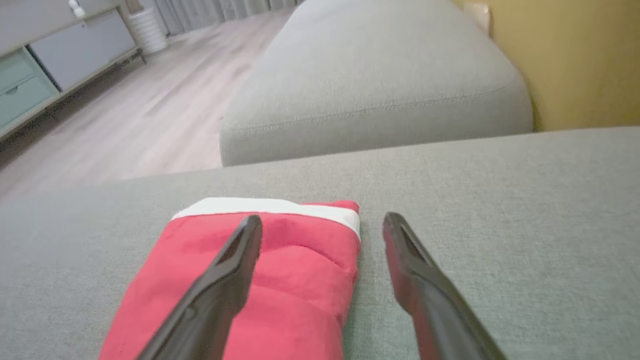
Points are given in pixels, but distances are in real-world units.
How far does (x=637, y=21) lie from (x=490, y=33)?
40.2 cm

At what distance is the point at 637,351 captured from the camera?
142 mm

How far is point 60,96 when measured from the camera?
6.616 feet

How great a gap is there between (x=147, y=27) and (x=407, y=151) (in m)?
3.473

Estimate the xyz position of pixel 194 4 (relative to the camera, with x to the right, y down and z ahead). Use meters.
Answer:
(-1.450, -2.022, 3.535)

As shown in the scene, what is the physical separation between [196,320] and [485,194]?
24.6 centimetres

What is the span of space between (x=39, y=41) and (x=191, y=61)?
0.961 metres

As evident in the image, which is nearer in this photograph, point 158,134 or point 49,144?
point 158,134

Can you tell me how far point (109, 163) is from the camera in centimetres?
136.6

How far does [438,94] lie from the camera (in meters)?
0.487

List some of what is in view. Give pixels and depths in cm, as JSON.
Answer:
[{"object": "low cabinet", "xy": [18, 77], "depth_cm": 177.8}, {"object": "folded garment", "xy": [293, 296], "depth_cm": 15.2}]

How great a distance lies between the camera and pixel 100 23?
2384 millimetres

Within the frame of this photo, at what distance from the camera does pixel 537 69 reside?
499 millimetres

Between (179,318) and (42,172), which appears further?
(42,172)

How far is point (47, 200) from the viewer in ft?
1.391

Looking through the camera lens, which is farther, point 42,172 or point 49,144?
point 49,144

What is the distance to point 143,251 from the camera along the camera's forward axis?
278 mm

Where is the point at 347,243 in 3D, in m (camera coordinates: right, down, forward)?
(0.018, 0.042, 0.197)
